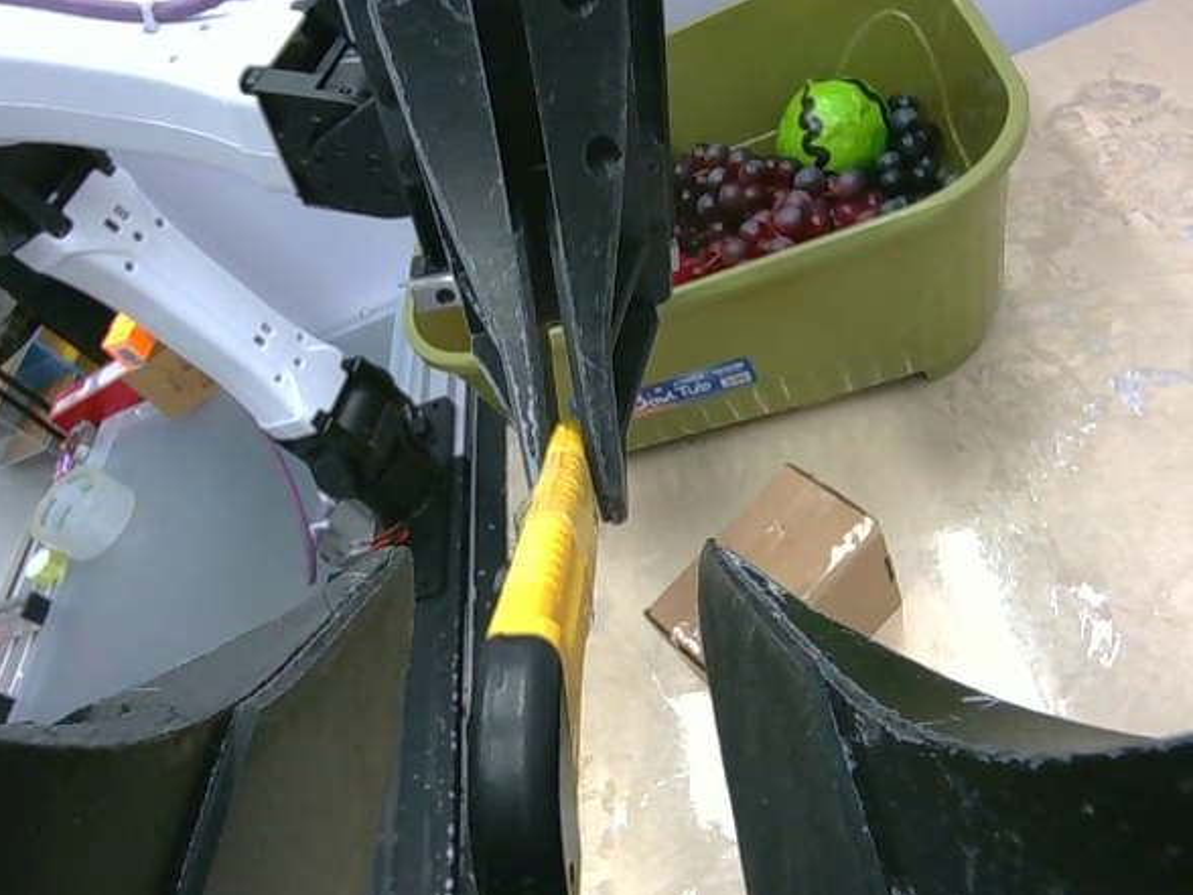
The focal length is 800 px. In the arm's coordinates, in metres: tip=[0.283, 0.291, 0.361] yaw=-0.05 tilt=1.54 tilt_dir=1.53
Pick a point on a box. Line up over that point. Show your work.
Box: at (820, 544)
Spot straight below the gripper: (850, 884)
Offset right in the image ≈ 0.031 m, ignoring height (the point only appears left of the landing spot because of the viewpoint)
Offset up in the image ≈ 0.131 m
Image right, in the arm's axes = (cos(yaw), sin(yaw)) = (cos(-0.05), sin(-0.05)) = (0.999, -0.050)
Image up, in the arm's axes = (-sin(yaw), cos(yaw)) = (0.050, 0.999)
Move = offset right * image right + offset up * image up = 0.031 * (0.999, -0.050) + 0.131 * (0.050, 0.999) = (0.038, 0.129) m
Target = tip + move = (0.283, 0.291) + (0.038, 0.129) = (0.321, 0.420) m
Distance to move = sqrt(0.038^2 + 0.129^2) = 0.134 m
Lined up before the move (within 0.02 m)? 0.134 >= 0.02, so no
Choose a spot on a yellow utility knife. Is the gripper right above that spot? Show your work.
Yellow utility knife: at (524, 741)
Spot straight below the gripper: (850, 884)
Offset right in the image ≈ 0.019 m, ignoring height (the point only appears left of the landing spot because of the viewpoint)
Offset up in the image ≈ -0.050 m, ignoring height (the point only appears above the landing spot because of the viewpoint)
Image right, in the arm's axes = (cos(yaw), sin(yaw)) = (cos(-0.05), sin(-0.05)) = (0.999, -0.050)
Image up, in the arm's axes = (-sin(yaw), cos(yaw)) = (0.050, 0.999)
Move = offset right * image right + offset up * image up = 0.019 * (0.999, -0.050) + (-0.050) * (0.050, 0.999) = (0.016, -0.051) m
Target = tip + move = (0.283, 0.291) + (0.016, -0.051) = (0.299, 0.240) m
Distance to move = sqrt(0.016^2 + (-0.051)^2) = 0.053 m
Lined up (within 0.02 m)? 0.053 >= 0.02, so no
